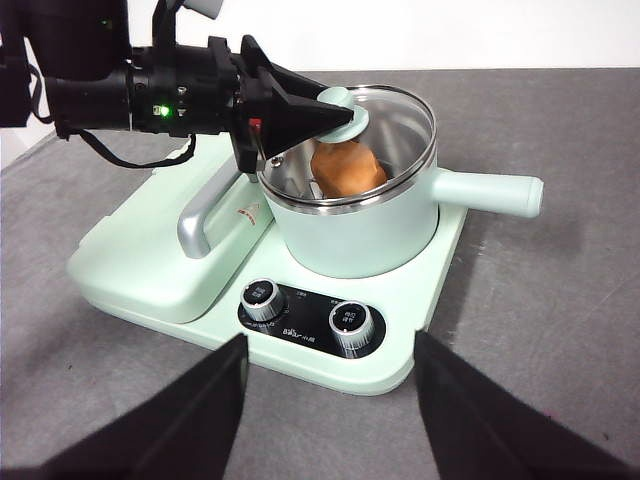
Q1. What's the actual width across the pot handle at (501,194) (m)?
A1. 0.028

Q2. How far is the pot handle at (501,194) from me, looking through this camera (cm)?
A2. 34.6

